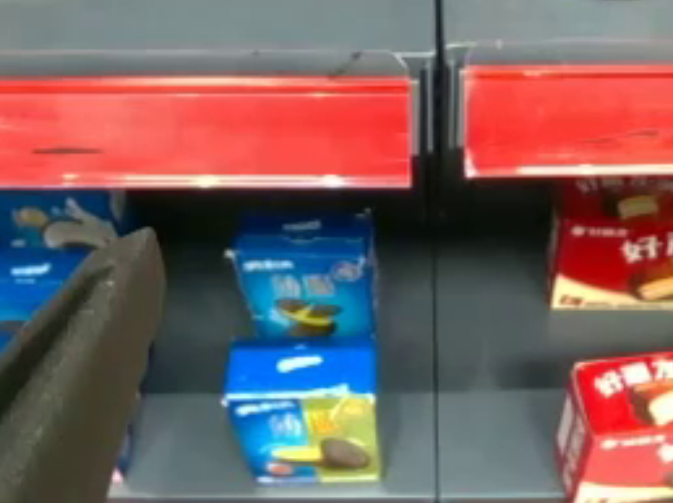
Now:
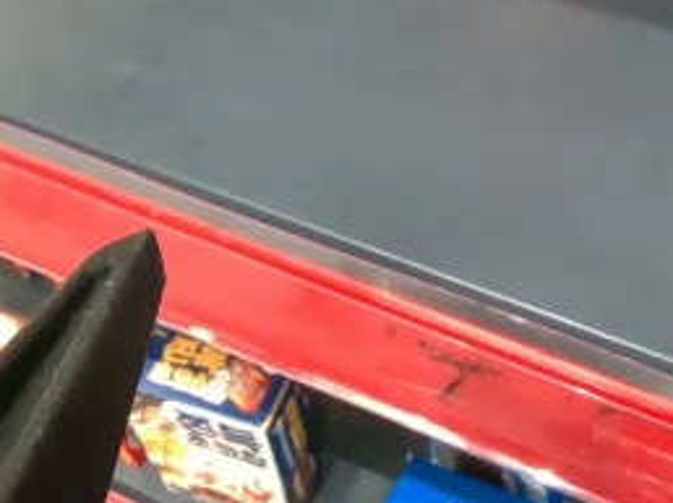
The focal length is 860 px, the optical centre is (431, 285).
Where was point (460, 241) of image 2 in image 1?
out of view
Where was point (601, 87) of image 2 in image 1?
out of view
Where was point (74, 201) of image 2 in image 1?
out of view
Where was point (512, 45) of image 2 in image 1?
out of view
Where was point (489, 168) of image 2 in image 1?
out of view
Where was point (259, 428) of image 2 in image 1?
out of view
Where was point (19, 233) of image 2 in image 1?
out of view
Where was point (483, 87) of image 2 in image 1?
out of view
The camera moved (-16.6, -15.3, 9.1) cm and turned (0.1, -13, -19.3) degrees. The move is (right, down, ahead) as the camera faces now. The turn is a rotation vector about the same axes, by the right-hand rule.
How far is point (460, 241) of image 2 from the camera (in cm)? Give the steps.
In image 1: out of view, so can't triangulate
Estimated depth ≈ 27.2 cm
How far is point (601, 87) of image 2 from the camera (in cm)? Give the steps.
In image 1: out of view, so can't triangulate
Estimated depth ≈ 31.5 cm
